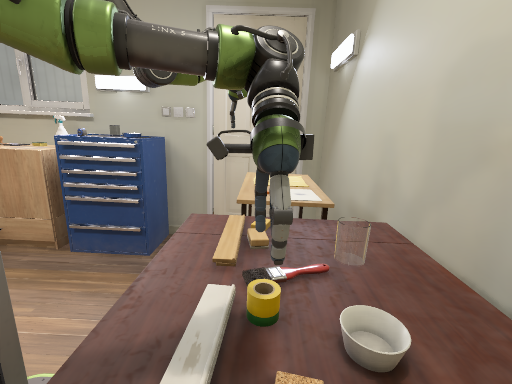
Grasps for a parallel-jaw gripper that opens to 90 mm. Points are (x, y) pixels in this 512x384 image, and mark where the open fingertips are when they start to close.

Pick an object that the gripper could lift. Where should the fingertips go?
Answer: [[241, 301], [285, 304]]

